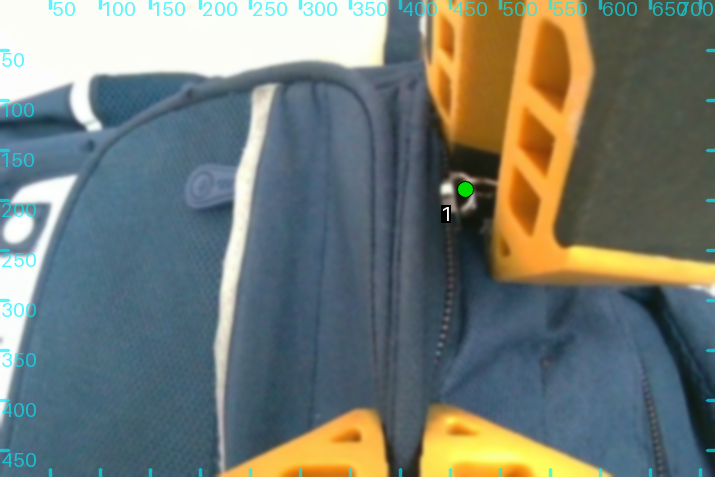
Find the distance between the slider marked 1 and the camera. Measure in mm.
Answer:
105 millimeters.
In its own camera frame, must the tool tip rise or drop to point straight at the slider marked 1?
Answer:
Up.
